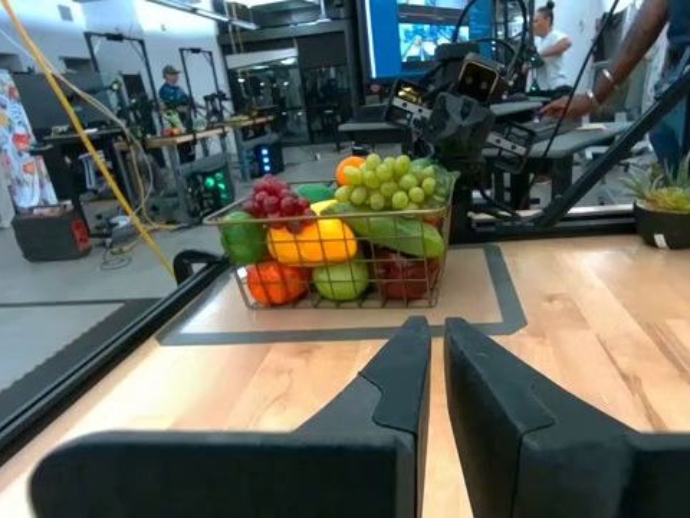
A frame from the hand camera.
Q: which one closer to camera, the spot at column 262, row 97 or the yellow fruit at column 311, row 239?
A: The yellow fruit at column 311, row 239
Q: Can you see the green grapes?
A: Yes
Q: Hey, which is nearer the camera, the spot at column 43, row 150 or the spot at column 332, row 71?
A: The spot at column 43, row 150
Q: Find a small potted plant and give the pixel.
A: column 669, row 194
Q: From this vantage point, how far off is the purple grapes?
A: About 21.3 in
